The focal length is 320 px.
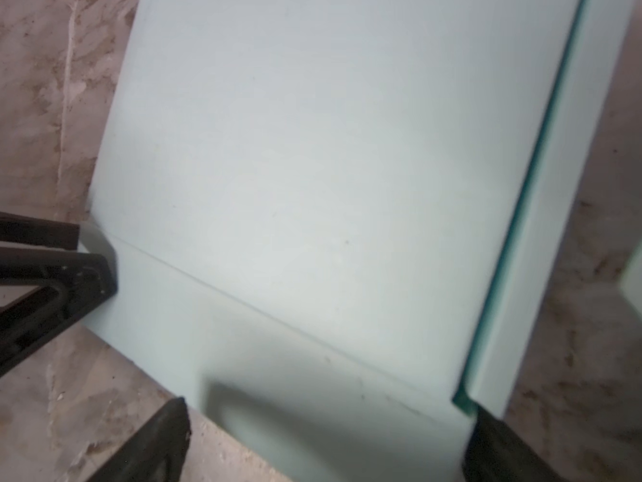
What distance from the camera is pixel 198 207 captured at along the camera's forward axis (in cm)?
10.8

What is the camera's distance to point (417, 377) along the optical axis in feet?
0.247

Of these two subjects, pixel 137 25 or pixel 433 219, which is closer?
pixel 433 219

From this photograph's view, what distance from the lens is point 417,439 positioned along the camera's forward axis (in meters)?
0.075

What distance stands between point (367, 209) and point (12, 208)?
0.860 feet

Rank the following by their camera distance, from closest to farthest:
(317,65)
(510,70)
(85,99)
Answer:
(510,70) < (317,65) < (85,99)

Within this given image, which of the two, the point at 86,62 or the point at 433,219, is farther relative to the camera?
the point at 86,62

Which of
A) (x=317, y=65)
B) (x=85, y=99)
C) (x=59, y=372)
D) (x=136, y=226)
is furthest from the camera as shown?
(x=85, y=99)

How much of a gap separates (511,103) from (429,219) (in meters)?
0.030

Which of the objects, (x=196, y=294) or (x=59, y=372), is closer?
(x=196, y=294)

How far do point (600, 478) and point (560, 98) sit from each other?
10.0 cm

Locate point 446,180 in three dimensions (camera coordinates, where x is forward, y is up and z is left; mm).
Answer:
(76, 14, -30)

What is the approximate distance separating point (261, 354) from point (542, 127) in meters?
0.088

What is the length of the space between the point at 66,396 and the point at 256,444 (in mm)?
132

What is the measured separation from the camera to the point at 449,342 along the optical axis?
7.3 centimetres

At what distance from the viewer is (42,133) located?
0.760 ft

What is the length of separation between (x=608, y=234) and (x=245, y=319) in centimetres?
11.9

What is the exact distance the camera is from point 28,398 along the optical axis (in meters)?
0.176

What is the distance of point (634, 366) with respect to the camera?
97 mm

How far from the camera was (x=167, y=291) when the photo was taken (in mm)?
115

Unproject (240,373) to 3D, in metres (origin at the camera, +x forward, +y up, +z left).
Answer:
(0.097, -0.036, 0.024)

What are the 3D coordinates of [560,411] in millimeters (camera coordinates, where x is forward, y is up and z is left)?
(101, -49, -74)

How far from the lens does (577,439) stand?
0.098m
